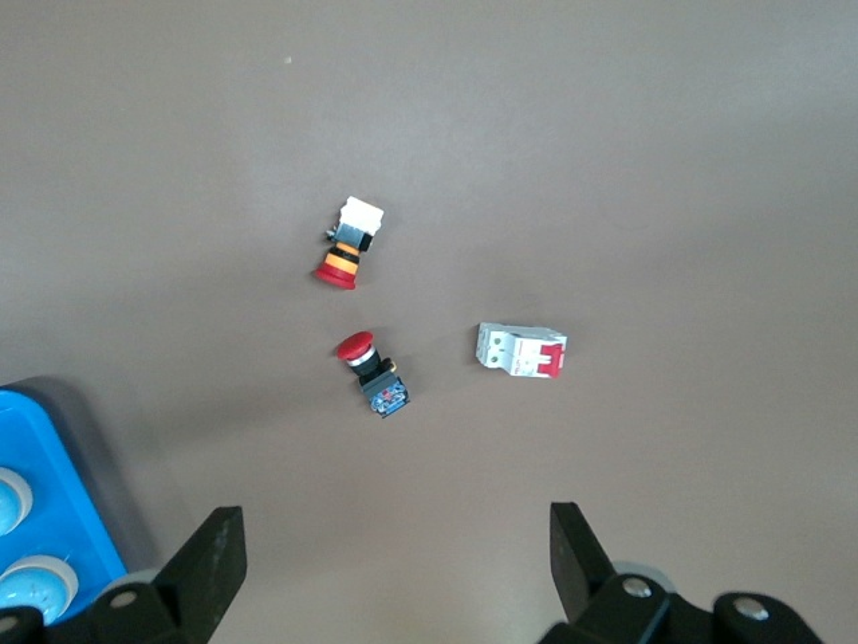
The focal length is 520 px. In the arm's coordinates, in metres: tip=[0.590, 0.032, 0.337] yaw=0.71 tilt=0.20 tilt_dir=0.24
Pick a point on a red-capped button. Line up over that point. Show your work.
Red-capped button: pixel (355, 345)
Spot straight below the gripper: (352, 315)
Gap right in the image ~ 0.001 m
Gap up in the image ~ -0.023 m
Image right, in the arm's axes = (cos(yaw), sin(yaw)) = (cos(0.71), sin(0.71)) = (0.758, 0.652)
Image up, in the arm's axes = (-sin(yaw), cos(yaw)) = (-0.652, 0.758)
Move = gap right * image right + gap up * image up = 0.001 * (0.758, 0.652) + (-0.023) * (-0.652, 0.758) = (0.016, -0.017) m
Target = tip + move = (0.590, 0.032) + (0.016, -0.017) = (0.606, 0.015) m
Length of the move = sqrt(0.016**2 + (-0.017)**2) = 0.023 m
Lined up already (within 0.02 m)? 0.023 >= 0.02, so no
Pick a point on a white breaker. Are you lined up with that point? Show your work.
White breaker: pixel (528, 352)
Spot straight below the gripper: (352, 315)
Gap right in the image ~ 0.154 m
Gap up in the image ~ -0.029 m
Image right, in the arm's axes = (cos(yaw), sin(yaw)) = (cos(0.71), sin(0.71)) = (0.758, 0.652)
Image up, in the arm's axes = (-sin(yaw), cos(yaw)) = (-0.652, 0.758)
Move = gap right * image right + gap up * image up = 0.154 * (0.758, 0.652) + (-0.029) * (-0.652, 0.758) = (0.136, 0.078) m
Target = tip + move = (0.590, 0.032) + (0.136, 0.078) = (0.726, 0.110) m
Length of the move = sqrt(0.136**2 + 0.078**2) = 0.157 m
Lined up (within 0.02 m)? 0.157 >= 0.02, so no
